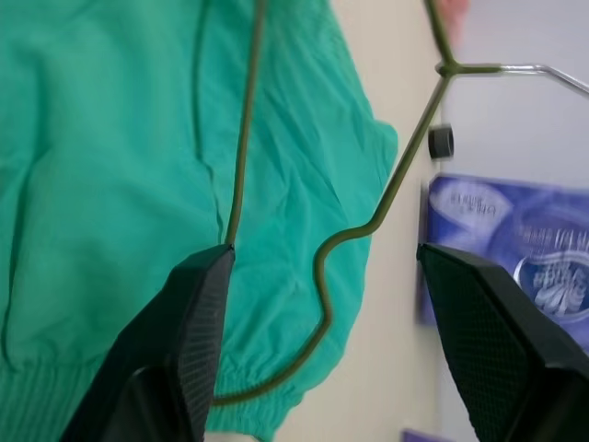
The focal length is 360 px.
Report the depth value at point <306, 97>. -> ~0.264 m
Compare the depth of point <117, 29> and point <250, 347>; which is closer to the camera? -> Point <117, 29>
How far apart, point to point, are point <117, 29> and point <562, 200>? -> ~0.605 m
